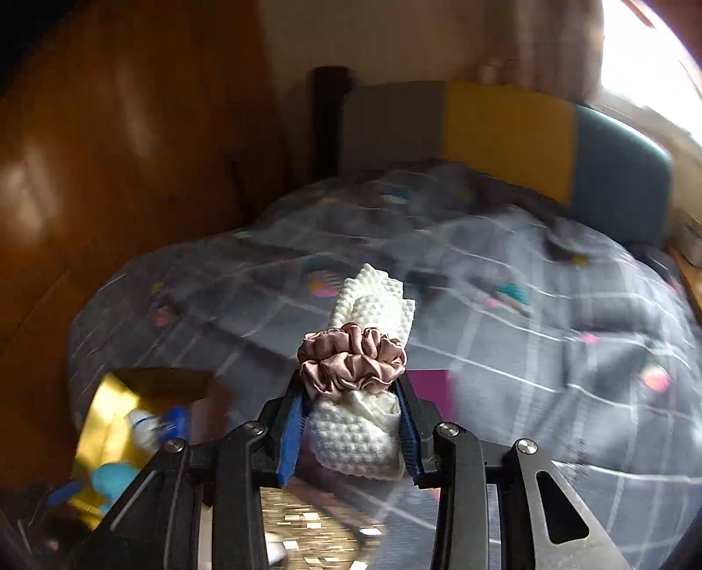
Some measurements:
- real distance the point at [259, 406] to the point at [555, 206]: 792 millimetres.
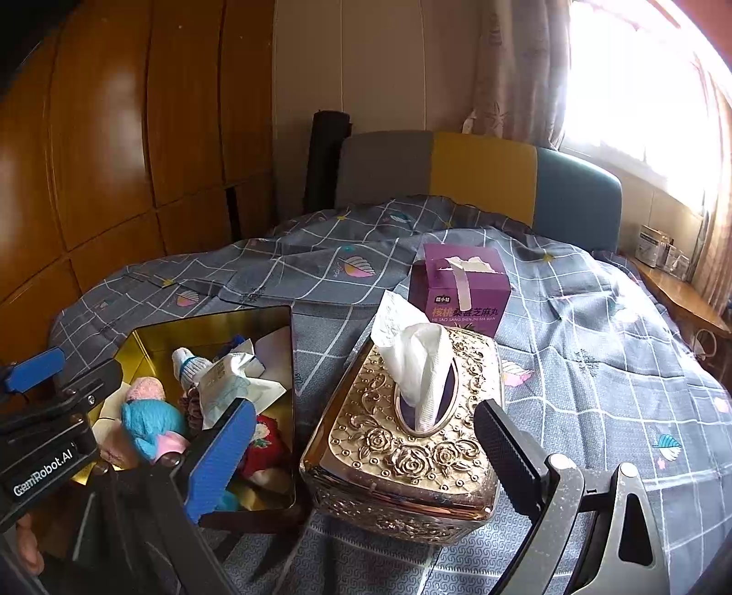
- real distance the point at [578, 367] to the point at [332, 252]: 504 millimetres.
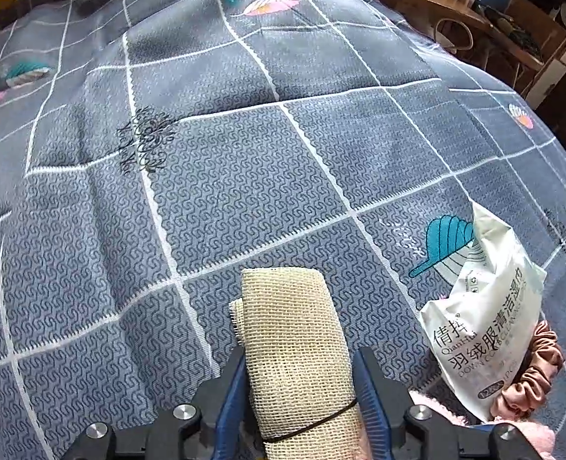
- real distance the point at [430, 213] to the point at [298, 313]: 124 millimetres.
